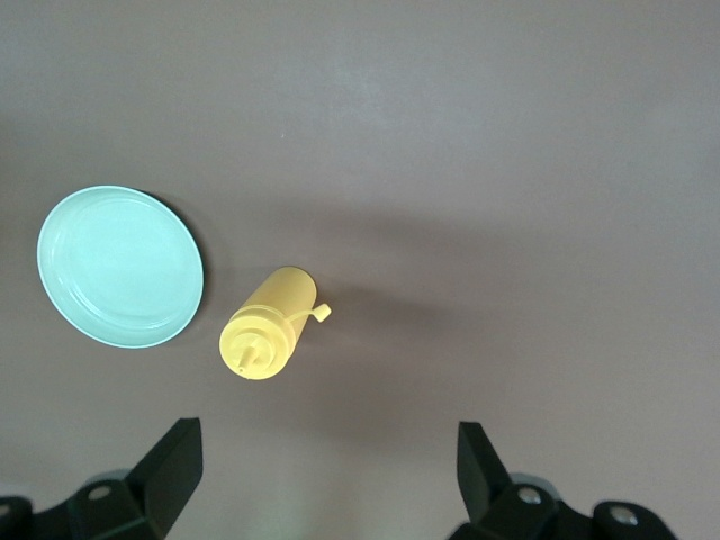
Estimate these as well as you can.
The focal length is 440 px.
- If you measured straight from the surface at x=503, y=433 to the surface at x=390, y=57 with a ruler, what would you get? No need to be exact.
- roughly 48 centimeters
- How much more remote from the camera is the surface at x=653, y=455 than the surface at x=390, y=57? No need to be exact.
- roughly 12 centimeters
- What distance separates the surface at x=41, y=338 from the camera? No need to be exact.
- roughly 57 centimeters
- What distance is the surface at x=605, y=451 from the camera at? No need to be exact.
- roughly 58 centimeters
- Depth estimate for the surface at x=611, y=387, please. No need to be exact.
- roughly 55 centimeters
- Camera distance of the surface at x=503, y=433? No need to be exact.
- roughly 58 centimeters
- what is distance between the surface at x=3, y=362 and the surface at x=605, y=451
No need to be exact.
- roughly 82 centimeters
